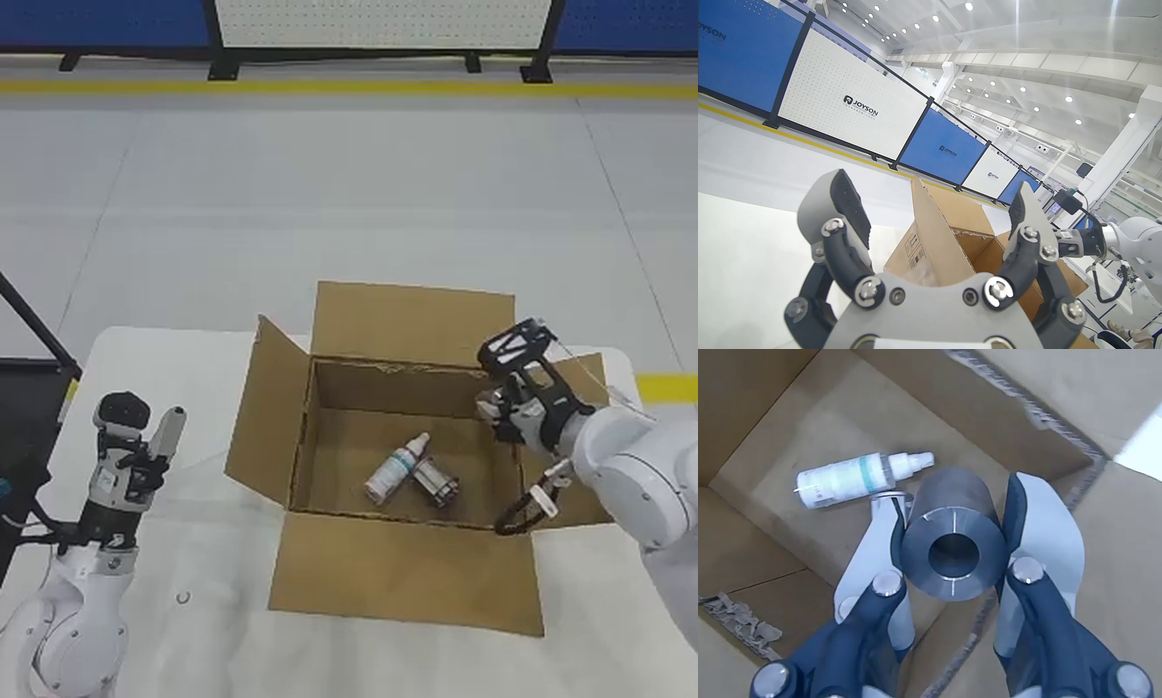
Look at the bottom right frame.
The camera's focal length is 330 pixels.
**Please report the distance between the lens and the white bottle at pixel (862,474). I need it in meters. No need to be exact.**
about 0.32 m

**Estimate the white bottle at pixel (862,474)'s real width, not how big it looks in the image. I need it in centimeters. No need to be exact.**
about 4 cm

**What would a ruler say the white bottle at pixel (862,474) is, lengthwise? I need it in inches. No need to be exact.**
about 5 in

